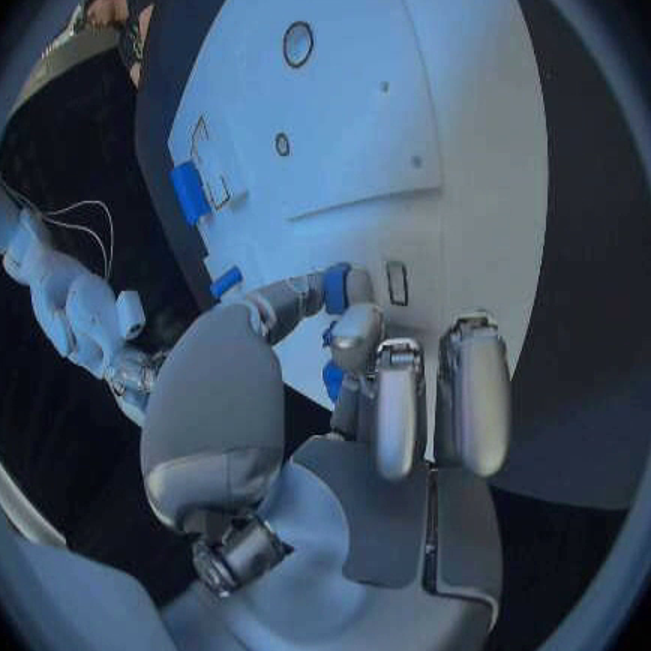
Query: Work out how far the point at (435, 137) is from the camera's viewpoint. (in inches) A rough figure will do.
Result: 3 inches
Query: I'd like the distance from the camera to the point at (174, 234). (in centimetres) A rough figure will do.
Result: 41 centimetres
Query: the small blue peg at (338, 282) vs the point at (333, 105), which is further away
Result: the small blue peg at (338, 282)
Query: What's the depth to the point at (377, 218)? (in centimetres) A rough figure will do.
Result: 11 centimetres
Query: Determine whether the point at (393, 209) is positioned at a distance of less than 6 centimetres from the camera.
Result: no
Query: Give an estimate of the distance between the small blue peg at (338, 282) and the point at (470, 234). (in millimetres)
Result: 80 millimetres
